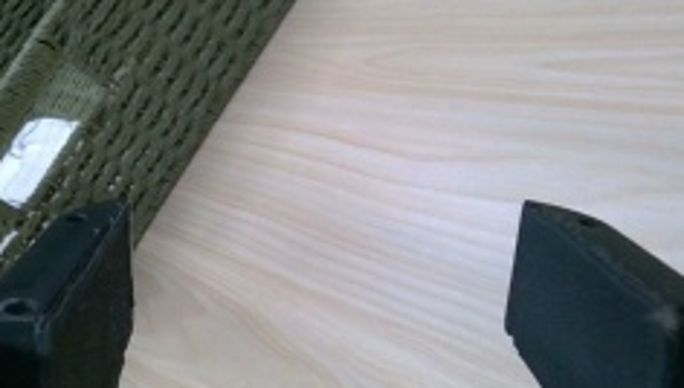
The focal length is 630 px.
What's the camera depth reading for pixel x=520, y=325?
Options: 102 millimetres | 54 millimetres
102 millimetres
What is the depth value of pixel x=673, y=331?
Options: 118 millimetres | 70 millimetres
70 millimetres
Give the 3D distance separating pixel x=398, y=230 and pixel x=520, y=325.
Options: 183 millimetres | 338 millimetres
183 millimetres
